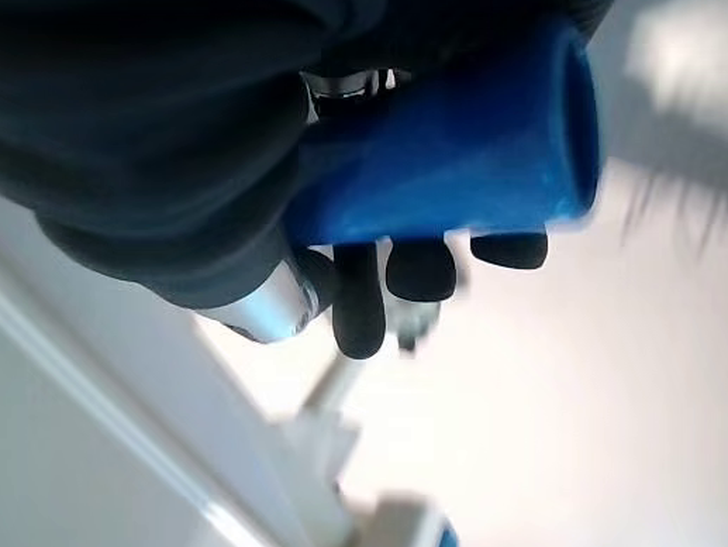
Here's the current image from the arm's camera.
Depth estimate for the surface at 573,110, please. 79 mm.
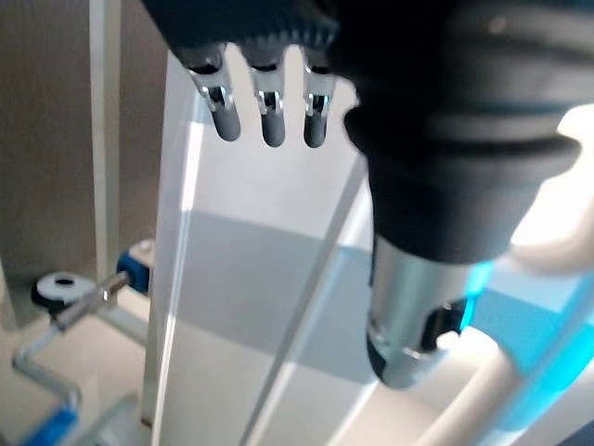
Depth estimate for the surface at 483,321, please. 189 mm.
